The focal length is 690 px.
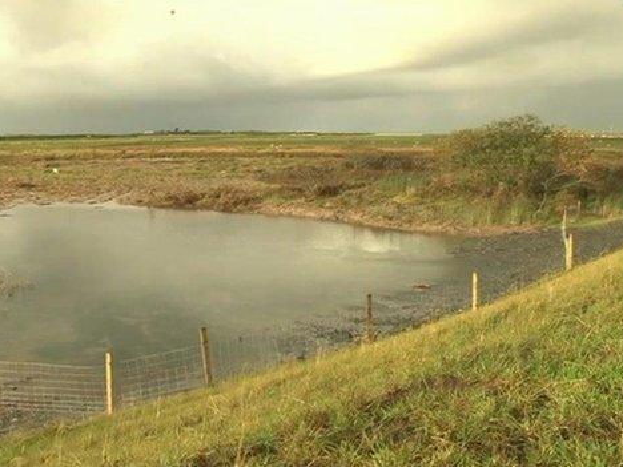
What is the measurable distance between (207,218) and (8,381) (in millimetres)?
34926

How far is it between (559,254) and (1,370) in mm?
23726

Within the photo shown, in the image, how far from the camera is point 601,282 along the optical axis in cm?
1286

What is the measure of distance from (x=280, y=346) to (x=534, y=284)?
811 centimetres

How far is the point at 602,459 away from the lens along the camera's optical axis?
17.2 ft

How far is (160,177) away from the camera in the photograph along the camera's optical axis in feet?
255

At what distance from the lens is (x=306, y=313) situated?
24.0 m

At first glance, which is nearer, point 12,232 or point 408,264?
point 408,264

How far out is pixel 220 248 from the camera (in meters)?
38.4

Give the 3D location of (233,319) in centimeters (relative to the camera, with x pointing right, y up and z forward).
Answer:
(-261, -289, 2313)

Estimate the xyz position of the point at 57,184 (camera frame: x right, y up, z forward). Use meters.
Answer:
(-27.39, 5.32, 73.95)

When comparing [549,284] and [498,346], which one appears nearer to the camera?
[498,346]

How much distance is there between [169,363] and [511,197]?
106ft

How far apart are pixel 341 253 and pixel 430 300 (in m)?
11.6

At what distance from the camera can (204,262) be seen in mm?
33909

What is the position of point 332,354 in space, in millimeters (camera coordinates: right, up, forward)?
(461, -2724, 15641)

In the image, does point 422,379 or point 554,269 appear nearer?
point 422,379

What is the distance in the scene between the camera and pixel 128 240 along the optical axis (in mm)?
41029

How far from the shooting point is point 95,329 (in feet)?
72.1

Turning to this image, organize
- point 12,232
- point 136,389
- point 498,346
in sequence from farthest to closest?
point 12,232 > point 136,389 > point 498,346

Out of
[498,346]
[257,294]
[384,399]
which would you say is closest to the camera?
[384,399]

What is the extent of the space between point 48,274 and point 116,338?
439 inches

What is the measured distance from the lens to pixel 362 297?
26.2 metres
